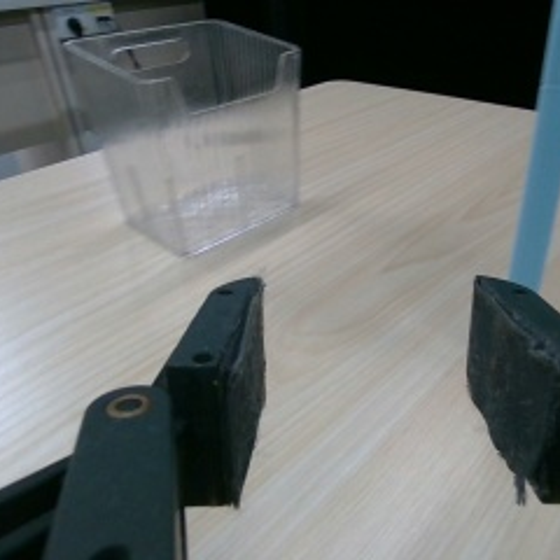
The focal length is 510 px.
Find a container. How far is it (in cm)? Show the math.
Position in the image: (227, 141)
Edge pixels: (104, 150), (296, 123)
Apparent size = √((296 − 104)² + (150 − 123)²) = 194 px
Real size ≈ 11.9 cm
Distance = focal length × real size / apparent size = 510 × 11.9 / 194 = 31.3 cm
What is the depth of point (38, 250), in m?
0.323
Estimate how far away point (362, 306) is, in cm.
26.7
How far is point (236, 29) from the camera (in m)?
0.339
